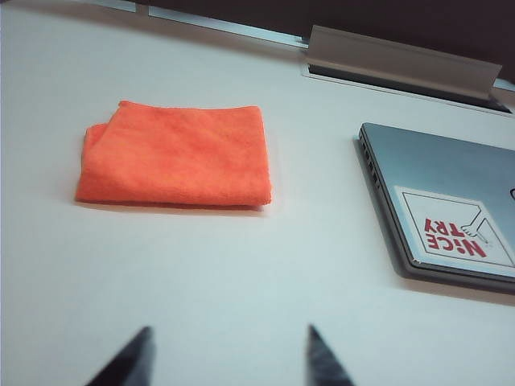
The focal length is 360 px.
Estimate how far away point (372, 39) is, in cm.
67.3
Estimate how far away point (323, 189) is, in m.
0.363
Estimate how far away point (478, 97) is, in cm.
69.9
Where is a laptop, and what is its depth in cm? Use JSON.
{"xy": [444, 189], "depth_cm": 36.5}
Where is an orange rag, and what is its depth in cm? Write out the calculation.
Location: (154, 154)
Endpoints: (82, 150), (267, 156)
Size in pixels = sqrt((267 - 82)^2 + (156 - 150)^2) = 185 px
Actual size: about 16.6 cm
Distance = focal length * actual size / size in pixels = 360 * 16.6 / 185 = 32.3 cm
